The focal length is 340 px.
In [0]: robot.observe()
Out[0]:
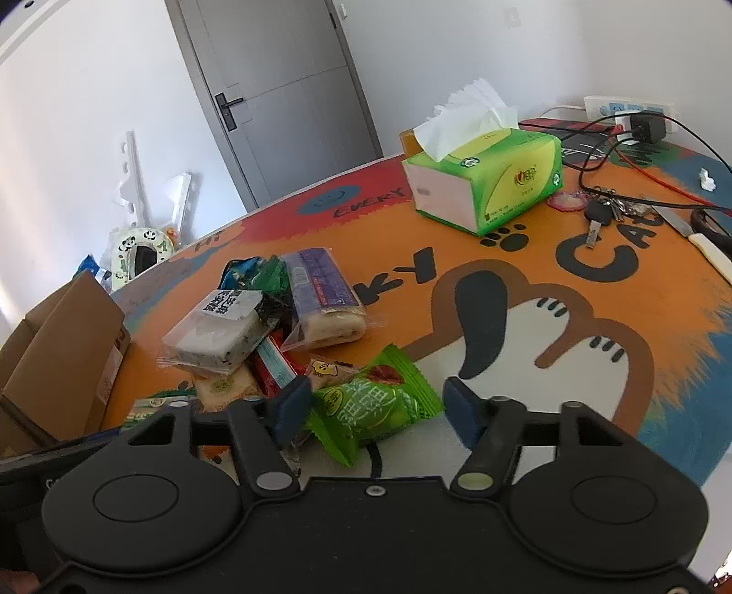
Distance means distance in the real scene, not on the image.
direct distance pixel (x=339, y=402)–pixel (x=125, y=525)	11.4 centimetres
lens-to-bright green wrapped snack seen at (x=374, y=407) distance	14.4 centimetres
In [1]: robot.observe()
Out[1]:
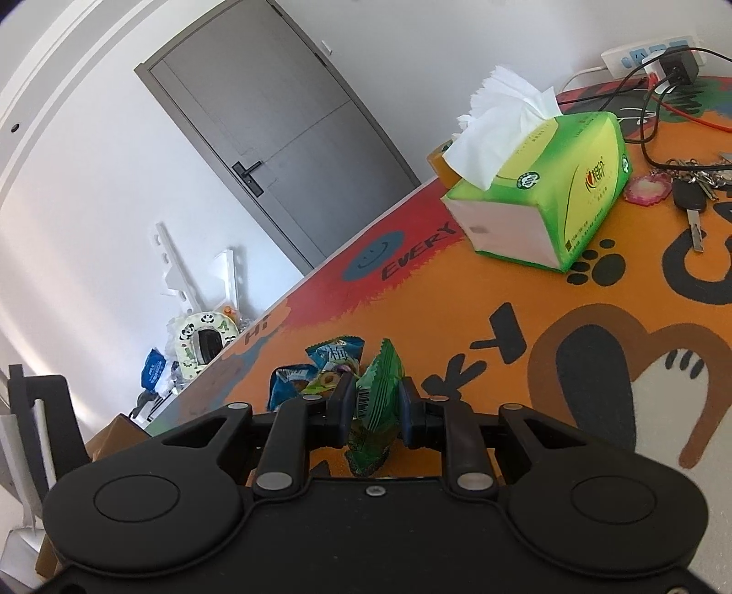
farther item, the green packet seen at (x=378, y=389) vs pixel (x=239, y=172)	pixel (x=239, y=172)
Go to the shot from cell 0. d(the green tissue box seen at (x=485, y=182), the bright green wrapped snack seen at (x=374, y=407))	18.6 centimetres
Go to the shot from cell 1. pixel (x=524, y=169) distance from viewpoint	17.8 centimetres
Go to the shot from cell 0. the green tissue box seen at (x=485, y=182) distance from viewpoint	24.0 centimetres
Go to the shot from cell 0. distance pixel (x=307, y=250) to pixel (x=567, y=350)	20.7 centimetres
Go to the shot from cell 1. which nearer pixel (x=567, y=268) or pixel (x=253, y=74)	pixel (x=567, y=268)
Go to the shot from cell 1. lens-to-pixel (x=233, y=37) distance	130.1 centimetres
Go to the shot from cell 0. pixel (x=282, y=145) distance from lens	168.9 centimetres
